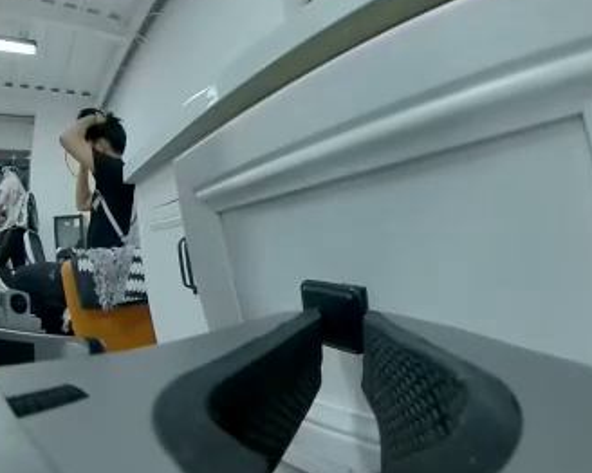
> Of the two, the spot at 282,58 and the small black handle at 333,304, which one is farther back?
The spot at 282,58
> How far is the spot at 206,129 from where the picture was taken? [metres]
0.421 metres
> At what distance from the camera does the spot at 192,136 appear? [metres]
0.447 metres
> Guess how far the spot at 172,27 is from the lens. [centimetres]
169.7 centimetres
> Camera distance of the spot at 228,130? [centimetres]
13.7 centimetres
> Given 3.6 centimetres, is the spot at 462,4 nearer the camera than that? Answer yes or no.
No
